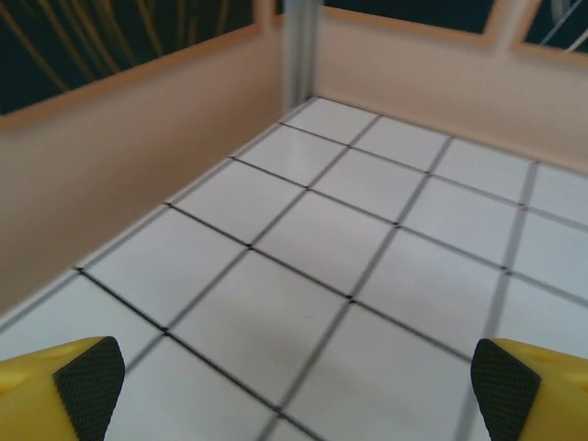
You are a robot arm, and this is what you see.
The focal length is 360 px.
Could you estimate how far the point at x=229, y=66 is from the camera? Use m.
0.433 m
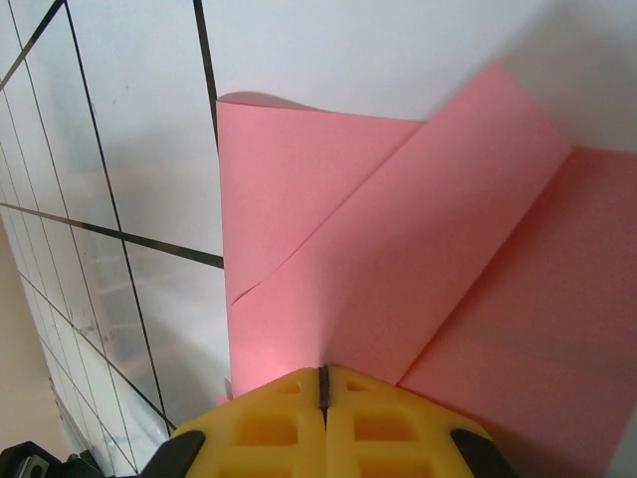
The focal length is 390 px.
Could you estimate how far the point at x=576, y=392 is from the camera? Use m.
0.055 m
